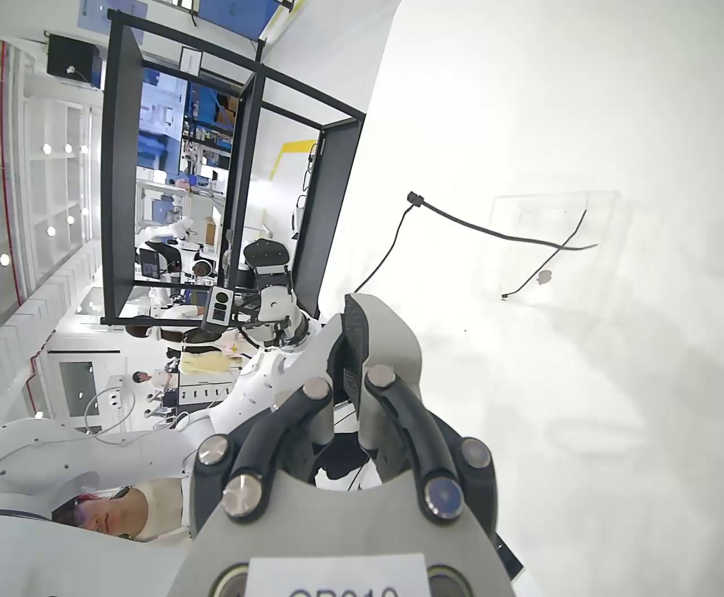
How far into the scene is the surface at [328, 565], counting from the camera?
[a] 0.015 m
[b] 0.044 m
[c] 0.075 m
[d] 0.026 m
b

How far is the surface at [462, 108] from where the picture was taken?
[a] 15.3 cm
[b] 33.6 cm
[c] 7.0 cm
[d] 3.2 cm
b

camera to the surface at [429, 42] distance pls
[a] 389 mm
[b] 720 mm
a

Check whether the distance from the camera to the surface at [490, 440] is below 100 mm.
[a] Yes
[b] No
b

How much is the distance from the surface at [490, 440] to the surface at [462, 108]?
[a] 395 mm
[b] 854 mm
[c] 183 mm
a

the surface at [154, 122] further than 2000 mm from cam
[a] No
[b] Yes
b

